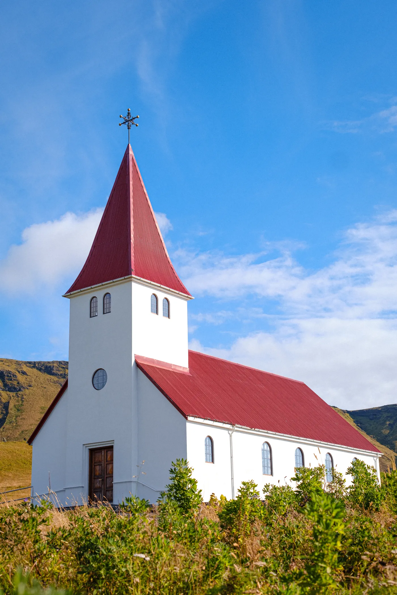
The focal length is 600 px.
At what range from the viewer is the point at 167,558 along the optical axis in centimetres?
769

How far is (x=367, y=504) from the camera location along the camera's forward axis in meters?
13.3

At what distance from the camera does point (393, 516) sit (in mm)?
11461

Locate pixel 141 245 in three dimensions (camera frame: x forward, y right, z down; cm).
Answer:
(2642, -250, -226)

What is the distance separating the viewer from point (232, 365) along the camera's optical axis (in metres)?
33.3

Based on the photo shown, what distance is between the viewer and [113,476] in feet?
74.2

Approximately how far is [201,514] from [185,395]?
10.2 meters

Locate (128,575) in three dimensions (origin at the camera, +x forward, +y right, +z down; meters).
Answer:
(7.49, -0.87, 3.44)

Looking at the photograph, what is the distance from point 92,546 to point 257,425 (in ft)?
61.0

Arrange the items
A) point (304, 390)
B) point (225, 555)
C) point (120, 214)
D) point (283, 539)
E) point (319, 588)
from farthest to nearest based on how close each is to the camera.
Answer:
point (304, 390), point (120, 214), point (283, 539), point (225, 555), point (319, 588)

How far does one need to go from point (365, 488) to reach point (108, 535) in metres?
8.14

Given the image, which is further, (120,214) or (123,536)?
(120,214)

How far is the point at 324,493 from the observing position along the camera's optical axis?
12375mm

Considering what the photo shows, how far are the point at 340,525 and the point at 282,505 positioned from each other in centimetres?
652

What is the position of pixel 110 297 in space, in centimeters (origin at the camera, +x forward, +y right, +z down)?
(2509, -366, 2)

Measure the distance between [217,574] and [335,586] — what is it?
1.68 metres

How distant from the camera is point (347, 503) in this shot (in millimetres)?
13609

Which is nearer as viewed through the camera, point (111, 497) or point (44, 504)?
point (44, 504)

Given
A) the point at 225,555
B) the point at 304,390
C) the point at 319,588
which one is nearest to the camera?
the point at 319,588

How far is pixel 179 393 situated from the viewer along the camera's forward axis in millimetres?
23391

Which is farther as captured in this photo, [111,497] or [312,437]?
[312,437]

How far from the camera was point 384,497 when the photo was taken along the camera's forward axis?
13.4 metres

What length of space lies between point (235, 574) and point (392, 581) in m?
1.80
